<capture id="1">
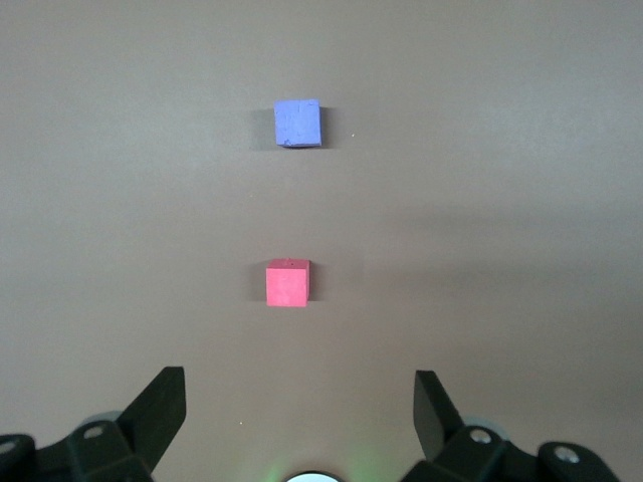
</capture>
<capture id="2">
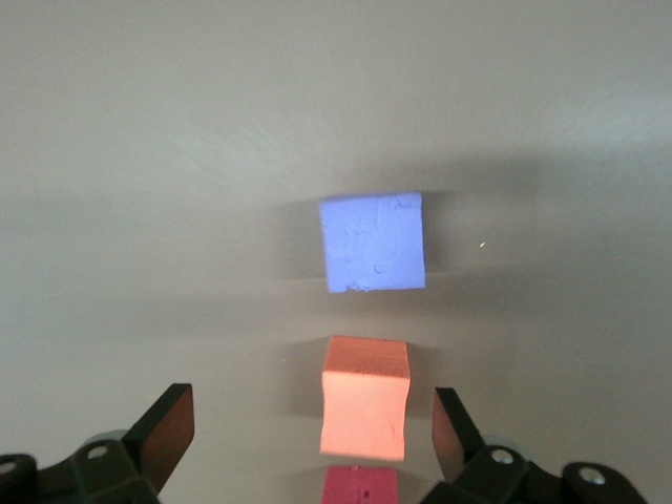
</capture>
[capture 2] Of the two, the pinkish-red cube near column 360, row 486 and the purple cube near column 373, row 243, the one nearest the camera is the purple cube.
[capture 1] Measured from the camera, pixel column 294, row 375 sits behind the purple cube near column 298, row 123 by 13.7 cm.
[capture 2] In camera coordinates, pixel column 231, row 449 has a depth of 35.7 cm.
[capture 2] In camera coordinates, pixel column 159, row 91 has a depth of 29.6 cm.
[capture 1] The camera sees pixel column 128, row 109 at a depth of 59.0 cm.
